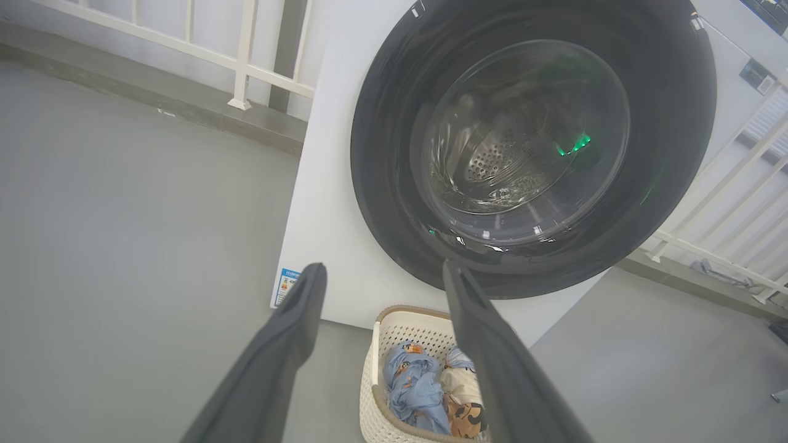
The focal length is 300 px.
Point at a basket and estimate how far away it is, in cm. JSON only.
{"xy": [394, 320], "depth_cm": 56.6}
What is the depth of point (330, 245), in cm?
50.0
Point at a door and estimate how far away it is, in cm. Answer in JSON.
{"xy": [381, 203], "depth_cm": 43.1}
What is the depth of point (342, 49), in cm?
34.4
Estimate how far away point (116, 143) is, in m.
0.83
